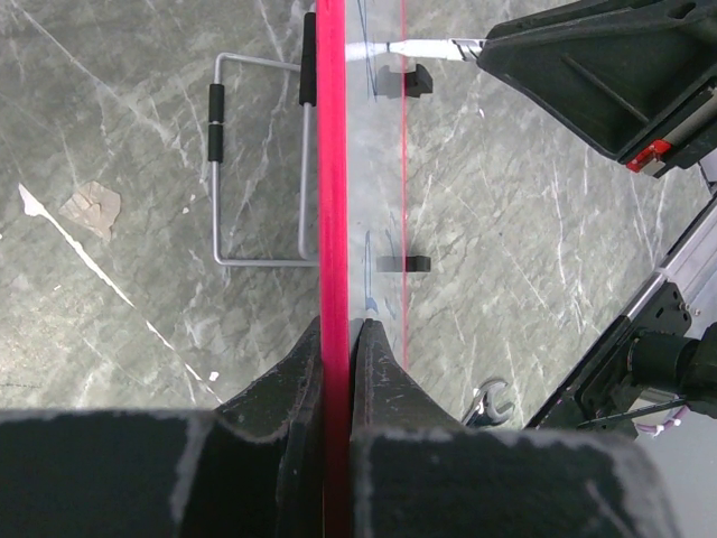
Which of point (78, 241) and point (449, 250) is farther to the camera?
point (449, 250)

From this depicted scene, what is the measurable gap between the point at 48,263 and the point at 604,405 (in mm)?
538

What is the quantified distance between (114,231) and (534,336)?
1.285 ft

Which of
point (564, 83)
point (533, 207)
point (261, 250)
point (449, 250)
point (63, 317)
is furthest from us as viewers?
point (533, 207)

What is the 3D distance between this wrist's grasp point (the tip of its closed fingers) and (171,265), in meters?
0.23

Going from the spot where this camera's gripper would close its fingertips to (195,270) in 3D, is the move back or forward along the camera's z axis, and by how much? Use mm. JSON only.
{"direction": "forward", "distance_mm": 199}

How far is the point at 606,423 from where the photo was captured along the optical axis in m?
0.53

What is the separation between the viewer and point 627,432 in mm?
547

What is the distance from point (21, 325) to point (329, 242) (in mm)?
291

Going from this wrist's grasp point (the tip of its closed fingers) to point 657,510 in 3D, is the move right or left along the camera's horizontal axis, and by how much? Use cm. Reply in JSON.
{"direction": "right", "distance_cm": 2.3}

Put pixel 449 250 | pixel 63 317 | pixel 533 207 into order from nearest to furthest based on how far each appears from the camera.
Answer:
pixel 63 317, pixel 449 250, pixel 533 207

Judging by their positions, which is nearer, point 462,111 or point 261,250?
point 261,250

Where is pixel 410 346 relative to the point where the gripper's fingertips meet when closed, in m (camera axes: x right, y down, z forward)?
(0.049, 0.050, 0.278)

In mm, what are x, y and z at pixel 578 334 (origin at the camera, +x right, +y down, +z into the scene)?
(239, 71, 516)

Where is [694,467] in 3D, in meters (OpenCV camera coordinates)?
(0.440, 0.260, 0.614)

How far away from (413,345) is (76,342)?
25.9 cm

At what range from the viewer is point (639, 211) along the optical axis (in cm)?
55.2

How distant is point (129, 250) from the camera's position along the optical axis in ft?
1.08

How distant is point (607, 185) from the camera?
0.53 meters

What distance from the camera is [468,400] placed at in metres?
0.46

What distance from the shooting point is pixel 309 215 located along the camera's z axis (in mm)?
385

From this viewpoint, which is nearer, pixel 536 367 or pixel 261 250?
pixel 261 250

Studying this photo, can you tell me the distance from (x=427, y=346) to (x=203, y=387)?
0.19 metres

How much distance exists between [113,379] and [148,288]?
0.214ft

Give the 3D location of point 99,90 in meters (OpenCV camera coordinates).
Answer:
(-0.170, -0.118, 0.320)

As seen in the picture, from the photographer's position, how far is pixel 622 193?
1.769ft

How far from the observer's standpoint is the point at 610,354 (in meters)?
0.53
